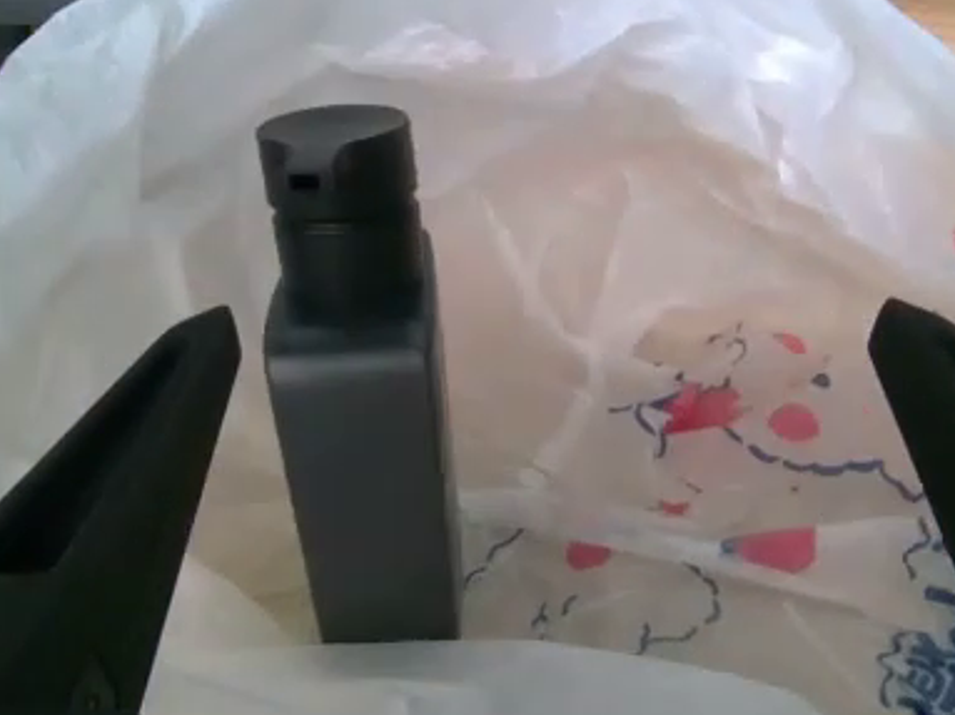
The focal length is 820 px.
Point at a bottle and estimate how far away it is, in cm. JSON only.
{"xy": [360, 427], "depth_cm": 16.1}
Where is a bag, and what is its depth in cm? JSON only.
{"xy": [754, 215], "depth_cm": 28.3}
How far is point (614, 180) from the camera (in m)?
0.300
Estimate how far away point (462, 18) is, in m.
0.219
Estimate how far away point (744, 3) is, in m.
0.241
